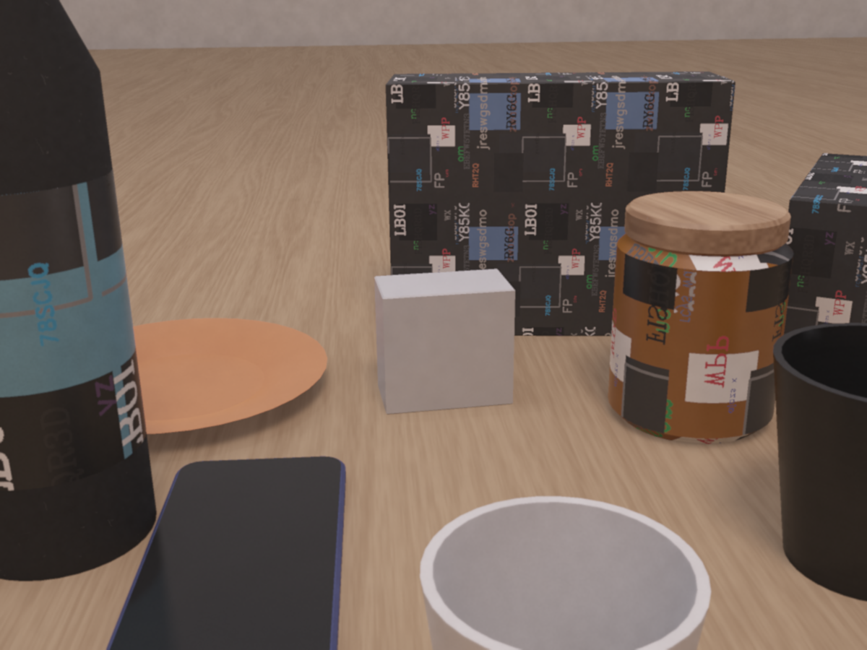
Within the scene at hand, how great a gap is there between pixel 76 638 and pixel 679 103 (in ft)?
1.39

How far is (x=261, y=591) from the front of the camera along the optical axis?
34.0 cm

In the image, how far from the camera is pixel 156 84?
2190mm

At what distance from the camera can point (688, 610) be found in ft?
0.74

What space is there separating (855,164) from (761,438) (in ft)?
0.72

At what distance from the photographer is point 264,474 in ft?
1.38

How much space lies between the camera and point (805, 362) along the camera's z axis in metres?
0.38

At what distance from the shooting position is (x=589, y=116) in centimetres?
55.7

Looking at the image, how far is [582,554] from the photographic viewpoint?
258 millimetres

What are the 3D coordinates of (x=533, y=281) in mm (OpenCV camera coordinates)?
(63, -28, 593)

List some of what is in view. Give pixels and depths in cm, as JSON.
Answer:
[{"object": "jar", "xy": [699, 314], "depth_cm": 43.4}]

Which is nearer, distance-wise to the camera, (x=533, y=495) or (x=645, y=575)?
(x=645, y=575)

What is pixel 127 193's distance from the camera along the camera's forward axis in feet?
3.40

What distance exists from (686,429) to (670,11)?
3458 mm

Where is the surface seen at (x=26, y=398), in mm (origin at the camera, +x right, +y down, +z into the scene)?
(-146, 26, 336)

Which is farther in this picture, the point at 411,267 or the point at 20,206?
the point at 411,267

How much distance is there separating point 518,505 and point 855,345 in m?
0.20

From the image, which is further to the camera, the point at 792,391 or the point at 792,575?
the point at 792,575
